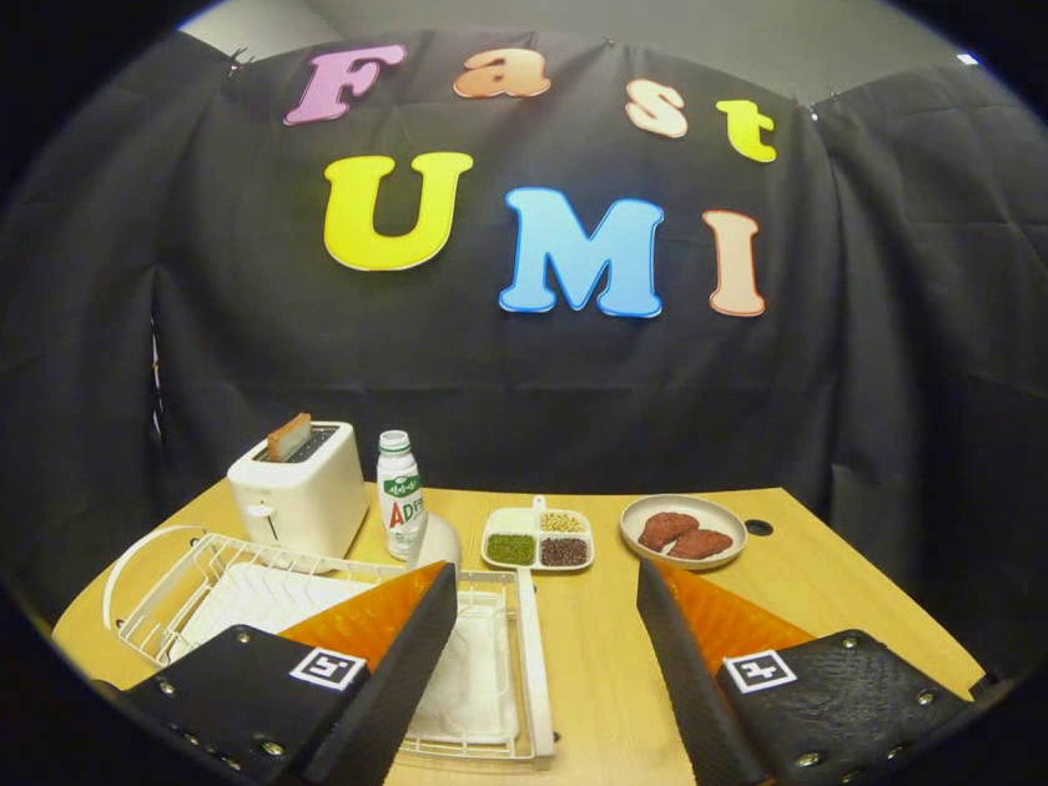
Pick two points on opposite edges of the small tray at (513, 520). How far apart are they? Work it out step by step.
True size ≈ 15.4 cm
Opposite edges: (483, 533), (591, 533)
Apparent size = 591 − 483 = 108 px
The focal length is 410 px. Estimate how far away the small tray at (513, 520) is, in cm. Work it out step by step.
Distance from the camera = focal length × true size / apparent size = 410 × 15.4 / 108 = 58.5 cm
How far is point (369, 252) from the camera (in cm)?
66.9
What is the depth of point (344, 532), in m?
0.46
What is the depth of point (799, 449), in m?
0.91
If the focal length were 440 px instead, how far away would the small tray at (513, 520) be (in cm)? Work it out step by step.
Distance from the camera = focal length × true size / apparent size = 440 × 15.4 / 108 = 62.7 cm
